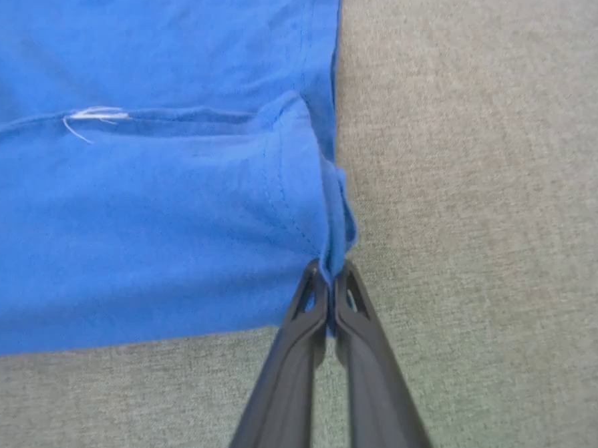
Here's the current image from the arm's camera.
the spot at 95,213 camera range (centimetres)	13
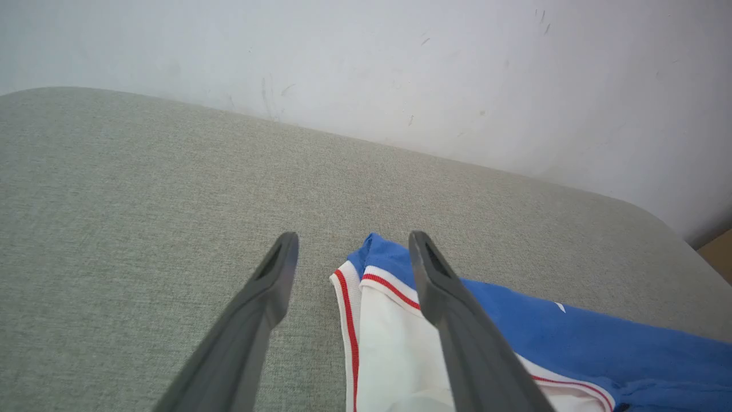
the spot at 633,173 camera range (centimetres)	63
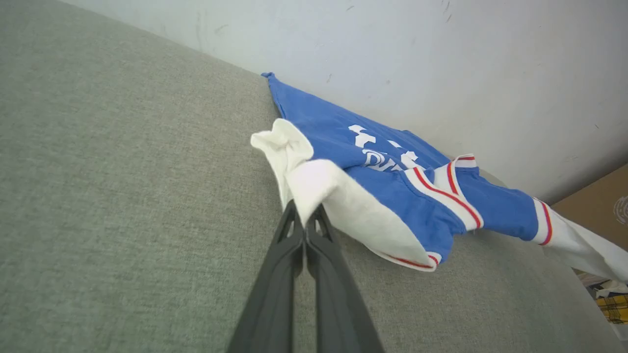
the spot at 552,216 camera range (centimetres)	26
